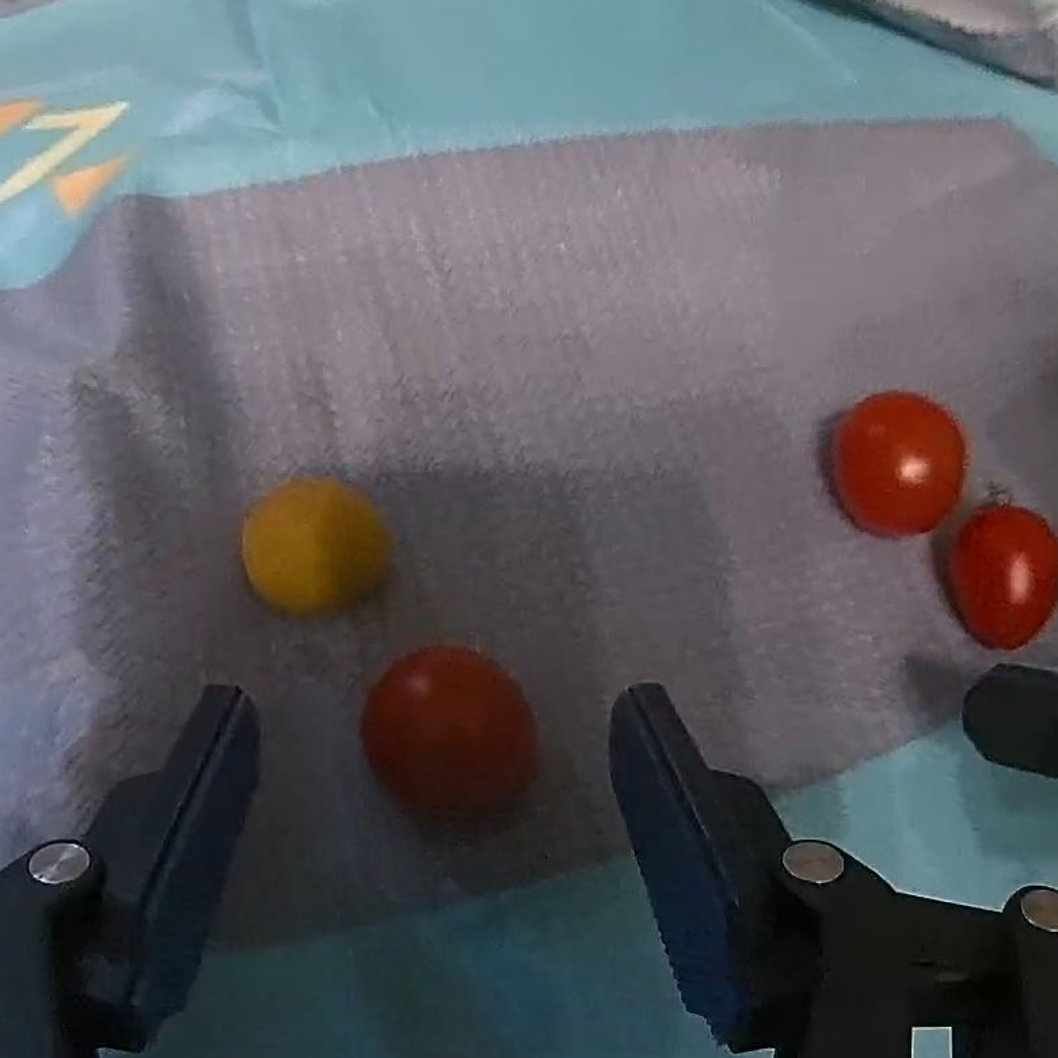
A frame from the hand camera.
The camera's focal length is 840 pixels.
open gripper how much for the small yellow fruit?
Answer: From the image, the width of the small yellow fruit is estimated at 2.7 centimeters.
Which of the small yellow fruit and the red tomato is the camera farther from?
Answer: In terms of distance to the camera, between the small yellow fruit and the red tomato the larger belongs to the small yellow fruit.
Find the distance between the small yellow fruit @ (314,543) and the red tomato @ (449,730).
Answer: The straight-line distance between the small yellow fruit and the red tomato is 4.1 centimeters.
